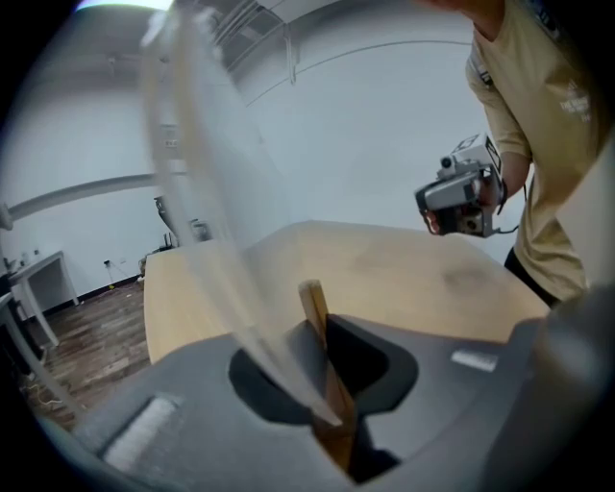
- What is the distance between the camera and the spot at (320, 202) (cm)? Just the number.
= 108.0
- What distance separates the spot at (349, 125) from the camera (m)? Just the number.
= 0.817
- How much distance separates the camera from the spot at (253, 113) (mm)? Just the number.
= 1258
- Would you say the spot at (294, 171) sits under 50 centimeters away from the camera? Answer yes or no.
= no
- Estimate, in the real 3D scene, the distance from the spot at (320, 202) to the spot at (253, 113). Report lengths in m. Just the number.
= 1.396
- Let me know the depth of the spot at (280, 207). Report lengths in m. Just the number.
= 1.321
